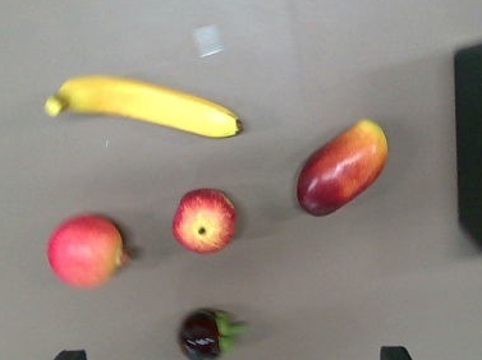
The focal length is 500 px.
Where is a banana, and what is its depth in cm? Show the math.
Pixel: (143, 105)
Opposite edges: (57, 92), (238, 117)
Span in the image = sqrt((238 - 57)^2 + (117 - 92)^2) = 183 px
Actual span ≈ 17.9 cm
Depth = focal length * actual span / span in the image = 500 * 17.9 / 183 = 48.9 cm
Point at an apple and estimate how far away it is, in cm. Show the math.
Pixel: (205, 220)
Opposite edges: (199, 251), (211, 189)
Span in the image = sqrt((211 - 199)^2 + (251 - 189)^2) = 63 px
Actual span ≈ 6.8 cm
Depth = focal length * actual span / span in the image = 500 * 6.8 / 63 = 54.0 cm
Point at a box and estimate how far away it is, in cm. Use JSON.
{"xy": [473, 155], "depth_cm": 52.3}
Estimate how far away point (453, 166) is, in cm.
58.6
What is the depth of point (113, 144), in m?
0.560
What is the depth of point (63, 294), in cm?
59.7
